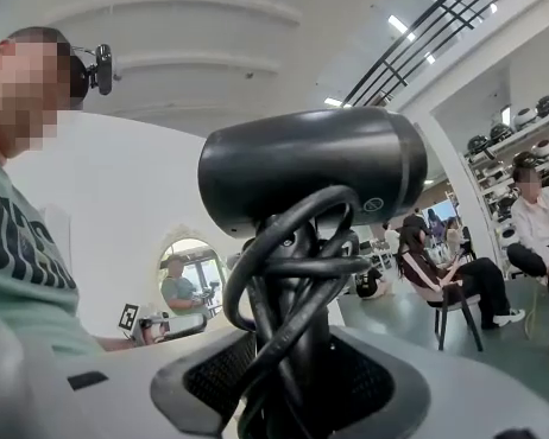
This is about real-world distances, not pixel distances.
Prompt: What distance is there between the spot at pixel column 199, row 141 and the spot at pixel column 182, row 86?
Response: 4.26 meters

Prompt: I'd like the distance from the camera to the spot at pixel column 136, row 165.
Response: 1.23 meters

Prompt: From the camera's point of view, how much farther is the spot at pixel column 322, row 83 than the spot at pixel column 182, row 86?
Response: 0.74 meters

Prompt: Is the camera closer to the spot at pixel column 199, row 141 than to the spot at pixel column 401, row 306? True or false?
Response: true

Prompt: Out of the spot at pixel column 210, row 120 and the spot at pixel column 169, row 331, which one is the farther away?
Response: the spot at pixel column 210, row 120

